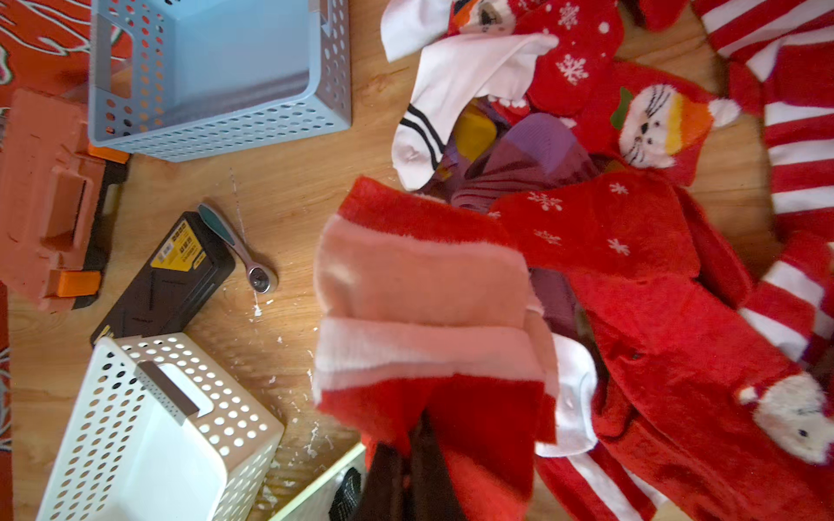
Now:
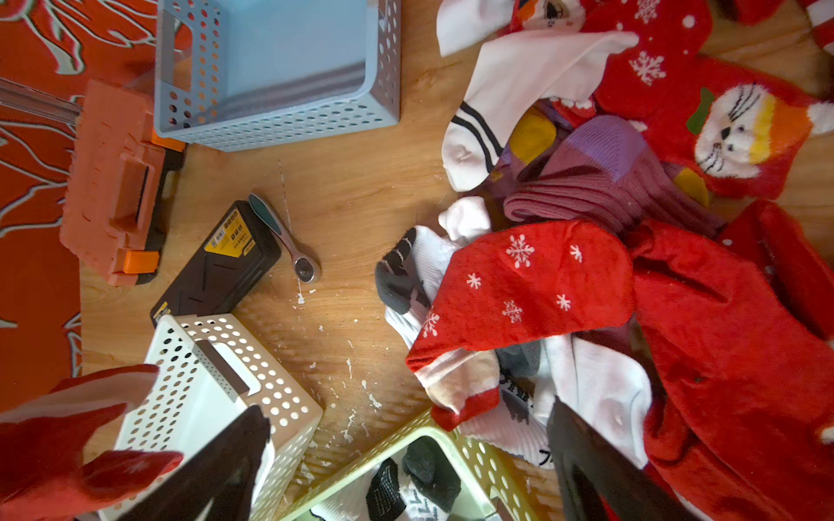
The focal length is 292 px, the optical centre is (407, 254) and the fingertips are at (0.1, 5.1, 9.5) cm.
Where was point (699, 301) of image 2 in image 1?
[627, 284]
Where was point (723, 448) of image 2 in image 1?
[659, 419]
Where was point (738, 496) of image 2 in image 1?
[675, 463]
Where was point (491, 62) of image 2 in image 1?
[432, 64]
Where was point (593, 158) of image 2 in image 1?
[528, 153]
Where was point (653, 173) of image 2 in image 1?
[584, 166]
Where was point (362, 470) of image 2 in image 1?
[319, 485]
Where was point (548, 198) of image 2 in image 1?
[490, 192]
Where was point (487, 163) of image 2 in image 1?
[432, 161]
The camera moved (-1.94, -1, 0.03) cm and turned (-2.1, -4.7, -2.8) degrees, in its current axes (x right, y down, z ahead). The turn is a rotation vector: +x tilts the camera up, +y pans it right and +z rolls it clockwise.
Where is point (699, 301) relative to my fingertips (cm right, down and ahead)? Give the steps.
Same point in image 1: (627, 284)
Lens distortion: small
With the camera's turn undone = (627, 284) rotated by (2.1, 4.7, 2.8) degrees = (664, 287)
Shift in x = 664 - 699 = -35 px
Pixels from centre = 664 - 407 = 257 px
Depth = (focal length * move right - pixels from centre * move ahead) / shift = (292 * (-1.94) - 257 * 0.03) / (-35) = (-566.48 - 7.71) / (-35) = -574.19 / (-35) = 16.4 cm
Right of the camera = (x - centre x) * depth / focal length = (699 - 407) * 16.4 / 292 = 16.4 cm
Down from the camera = (y - centre y) * depth / focal length = (301 - 254) * 16.4 / 292 = 2.6 cm
From the fingertips = (right, down, depth) - fingertips = (16.4, 2.6, 16.4) - (0.1, 5.1, 9.5) = (16.3, -2.5, 6.9) cm
Between the fingers? no
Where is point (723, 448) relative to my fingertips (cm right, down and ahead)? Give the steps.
Same point in image 1: (659, 419)
Lens distortion: small
With the camera's turn undone = (659, 419) rotated by (2.1, 4.7, 2.8) degrees = (689, 430)
Shift in x = 689 - 723 = -34 px
Pixels from centre = 689 - 407 = 282 px
Depth = (focal length * move right - pixels from centre * move ahead) / shift = (292 * (-1.94) - 282 * 0.03) / (-34) = (-566.48 - 8.46) / (-34) = -574.94 / (-34) = 16.9 cm
Right of the camera ~ 18.3 cm
Down from the camera ~ 10.5 cm
From the fingertips = (right, down, depth) - fingertips = (18.3, 10.5, 16.9) - (0.1, 5.1, 9.5) = (18.2, 5.4, 7.4) cm
Between the fingers? no
